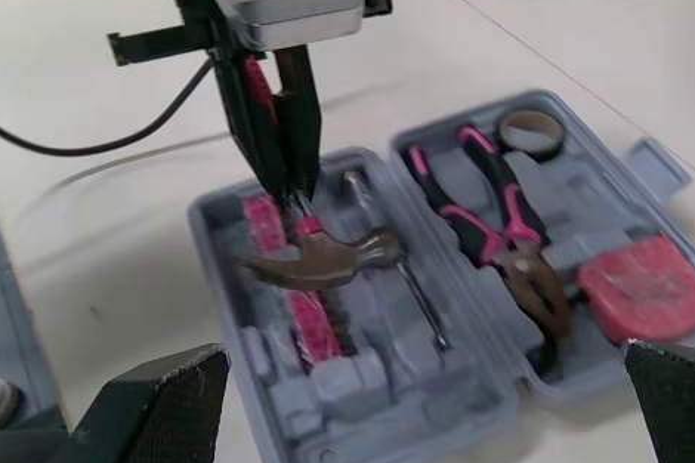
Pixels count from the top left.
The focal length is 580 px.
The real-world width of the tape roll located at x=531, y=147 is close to 4.1 cm.
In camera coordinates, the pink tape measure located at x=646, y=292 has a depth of 29.0 cm.
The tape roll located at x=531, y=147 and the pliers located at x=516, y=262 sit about 9.7 cm from each other.
